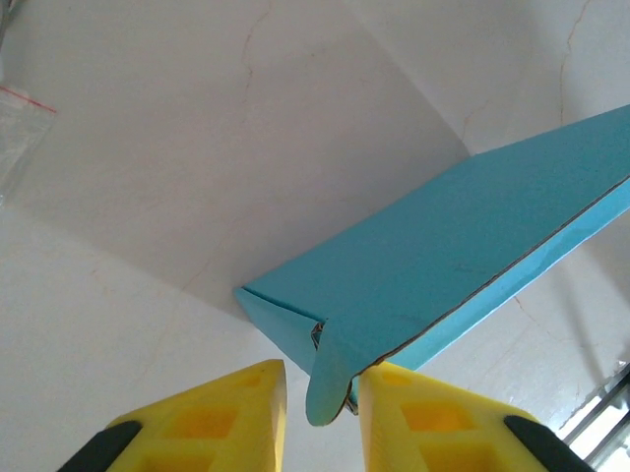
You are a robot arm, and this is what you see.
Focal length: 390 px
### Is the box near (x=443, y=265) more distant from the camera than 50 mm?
yes

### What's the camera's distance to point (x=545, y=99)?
319 mm.

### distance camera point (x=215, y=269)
Roughly 221 mm from the viewpoint.

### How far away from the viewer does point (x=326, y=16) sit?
Approximately 251 mm.

